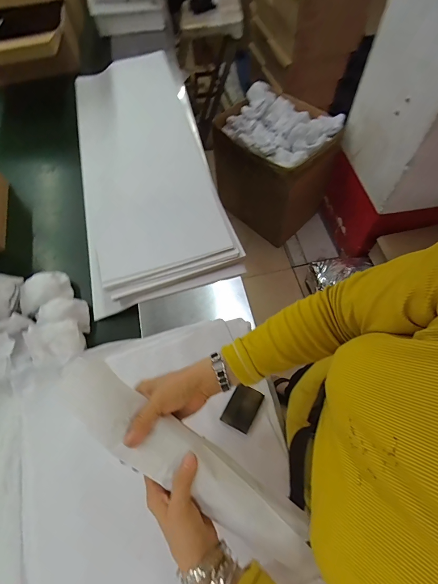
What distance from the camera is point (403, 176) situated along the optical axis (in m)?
1.002

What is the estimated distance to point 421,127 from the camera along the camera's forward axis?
1.022 m

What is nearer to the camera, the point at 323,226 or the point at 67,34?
the point at 67,34

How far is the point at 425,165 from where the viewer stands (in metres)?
0.961

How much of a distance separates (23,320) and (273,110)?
125.6cm

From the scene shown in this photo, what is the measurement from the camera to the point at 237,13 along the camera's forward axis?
1.444 m

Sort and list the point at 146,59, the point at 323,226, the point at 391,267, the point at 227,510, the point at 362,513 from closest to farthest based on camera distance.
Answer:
1. the point at 362,513
2. the point at 391,267
3. the point at 227,510
4. the point at 146,59
5. the point at 323,226

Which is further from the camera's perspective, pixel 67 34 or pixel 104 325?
pixel 67 34

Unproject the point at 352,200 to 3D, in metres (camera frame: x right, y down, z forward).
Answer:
(0.555, -0.379, 1.263)

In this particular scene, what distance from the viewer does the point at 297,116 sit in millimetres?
1291

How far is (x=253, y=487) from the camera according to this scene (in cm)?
35.2

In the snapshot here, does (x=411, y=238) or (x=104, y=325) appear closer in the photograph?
(x=104, y=325)

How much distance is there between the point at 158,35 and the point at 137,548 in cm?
157.4

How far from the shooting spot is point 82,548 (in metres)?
0.455

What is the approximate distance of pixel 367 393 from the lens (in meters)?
0.241

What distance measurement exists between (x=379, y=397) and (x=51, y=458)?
0.523 meters

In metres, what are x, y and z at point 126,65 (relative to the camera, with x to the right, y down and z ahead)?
(-0.309, -0.759, 1.021)

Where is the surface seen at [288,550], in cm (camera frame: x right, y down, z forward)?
(7.7, 28.3, 33.4)

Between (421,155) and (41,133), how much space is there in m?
1.186

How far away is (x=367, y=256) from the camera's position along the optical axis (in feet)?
4.447

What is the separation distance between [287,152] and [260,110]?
245mm

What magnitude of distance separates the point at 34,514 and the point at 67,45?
1.368m

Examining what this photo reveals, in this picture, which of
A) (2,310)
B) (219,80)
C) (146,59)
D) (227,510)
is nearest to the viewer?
(227,510)
